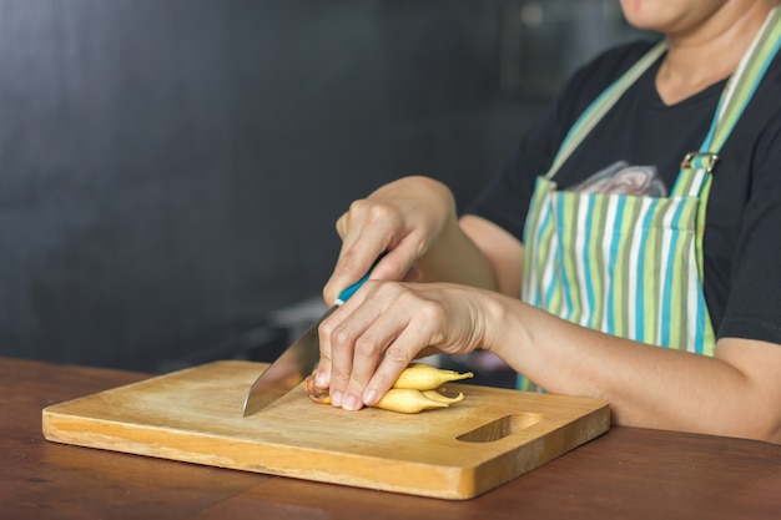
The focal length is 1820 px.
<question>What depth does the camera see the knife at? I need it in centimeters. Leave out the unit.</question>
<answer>149</answer>
